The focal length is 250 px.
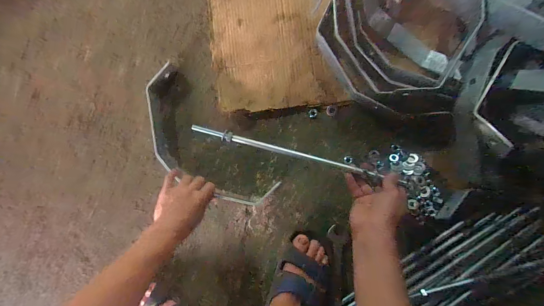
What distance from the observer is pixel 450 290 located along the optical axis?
49.6 cm

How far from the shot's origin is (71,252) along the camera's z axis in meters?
0.613

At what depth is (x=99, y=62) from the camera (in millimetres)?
641

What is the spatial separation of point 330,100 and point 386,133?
5.75 inches

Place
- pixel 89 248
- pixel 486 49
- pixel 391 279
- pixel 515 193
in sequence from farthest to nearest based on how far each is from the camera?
pixel 89 248, pixel 515 193, pixel 486 49, pixel 391 279

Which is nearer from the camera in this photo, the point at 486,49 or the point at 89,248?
the point at 486,49

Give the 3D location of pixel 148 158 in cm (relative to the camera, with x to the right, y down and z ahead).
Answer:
(-30.0, 1.2, 61.3)

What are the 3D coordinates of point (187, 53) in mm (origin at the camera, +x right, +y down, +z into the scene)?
(-208, -247, 624)

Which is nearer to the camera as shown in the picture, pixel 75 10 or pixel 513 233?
pixel 513 233

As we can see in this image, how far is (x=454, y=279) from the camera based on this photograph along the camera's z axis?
1.634ft

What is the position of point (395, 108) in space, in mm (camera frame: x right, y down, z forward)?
(267, -96, 547)

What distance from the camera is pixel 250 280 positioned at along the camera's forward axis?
579 mm

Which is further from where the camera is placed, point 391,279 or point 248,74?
point 248,74

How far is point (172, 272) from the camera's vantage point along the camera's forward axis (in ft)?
1.866

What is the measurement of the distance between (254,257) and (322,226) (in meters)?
0.175

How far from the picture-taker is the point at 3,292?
623 mm

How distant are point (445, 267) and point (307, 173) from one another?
335mm

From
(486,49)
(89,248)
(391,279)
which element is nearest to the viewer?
(391,279)

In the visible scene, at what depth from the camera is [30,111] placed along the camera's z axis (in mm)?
639

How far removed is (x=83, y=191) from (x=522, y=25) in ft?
3.206

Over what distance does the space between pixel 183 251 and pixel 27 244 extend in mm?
400

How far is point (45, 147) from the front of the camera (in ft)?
2.083

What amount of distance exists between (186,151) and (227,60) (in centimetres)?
24.0
